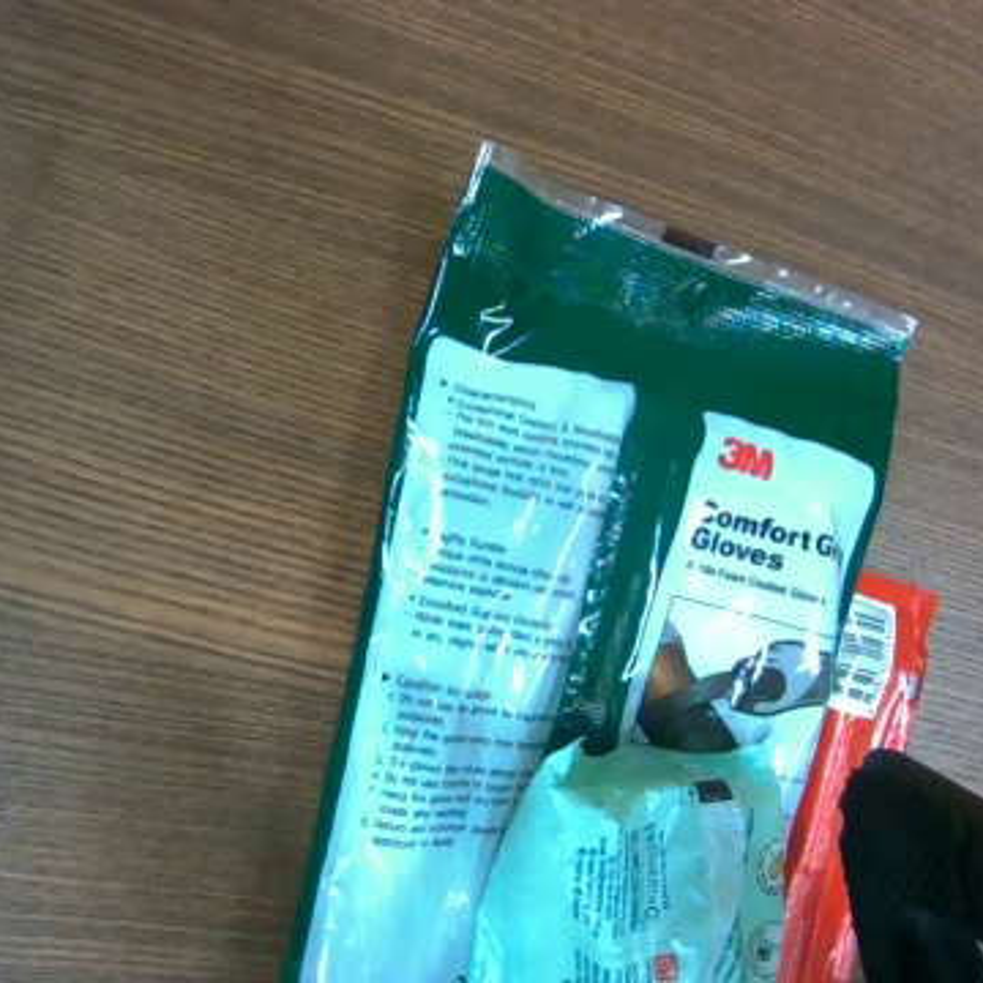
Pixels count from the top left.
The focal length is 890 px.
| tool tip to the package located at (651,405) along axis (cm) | 12.9 |
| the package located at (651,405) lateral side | right |
